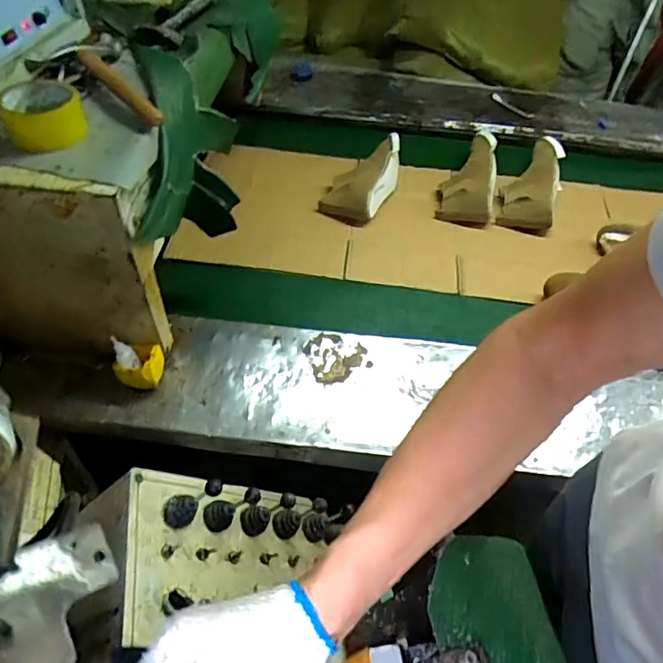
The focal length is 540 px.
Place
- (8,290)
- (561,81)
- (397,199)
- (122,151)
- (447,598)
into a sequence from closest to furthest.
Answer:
(447,598)
(122,151)
(8,290)
(397,199)
(561,81)

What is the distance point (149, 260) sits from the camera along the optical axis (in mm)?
759

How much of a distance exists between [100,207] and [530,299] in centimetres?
84.5

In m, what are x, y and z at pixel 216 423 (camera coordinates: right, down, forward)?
(-0.179, 0.143, 0.841)

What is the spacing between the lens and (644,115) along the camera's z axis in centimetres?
149.0

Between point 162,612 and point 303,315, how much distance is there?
654 millimetres

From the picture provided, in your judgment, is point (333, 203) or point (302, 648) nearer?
point (302, 648)

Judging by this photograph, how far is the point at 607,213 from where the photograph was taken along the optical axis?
1230 mm

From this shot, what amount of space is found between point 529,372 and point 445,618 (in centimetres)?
18.4

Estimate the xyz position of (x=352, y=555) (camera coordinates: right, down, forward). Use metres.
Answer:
(0.013, 0.145, 0.350)

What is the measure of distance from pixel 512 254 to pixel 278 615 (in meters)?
1.03

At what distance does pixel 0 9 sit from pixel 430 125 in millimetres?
967

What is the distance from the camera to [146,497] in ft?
2.20

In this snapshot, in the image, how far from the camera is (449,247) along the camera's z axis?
1213mm

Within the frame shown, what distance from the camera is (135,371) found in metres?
0.83

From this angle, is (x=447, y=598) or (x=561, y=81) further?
(x=561, y=81)

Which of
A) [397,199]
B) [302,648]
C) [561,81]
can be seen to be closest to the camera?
[302,648]

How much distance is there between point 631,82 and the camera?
213.0 centimetres

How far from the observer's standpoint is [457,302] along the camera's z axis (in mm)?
1116

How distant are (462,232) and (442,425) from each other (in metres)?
0.92

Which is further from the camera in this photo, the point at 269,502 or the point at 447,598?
the point at 269,502

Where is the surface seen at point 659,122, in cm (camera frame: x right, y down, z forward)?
(90.9, -58.0, 146.2)

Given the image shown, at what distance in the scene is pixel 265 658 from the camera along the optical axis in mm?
326
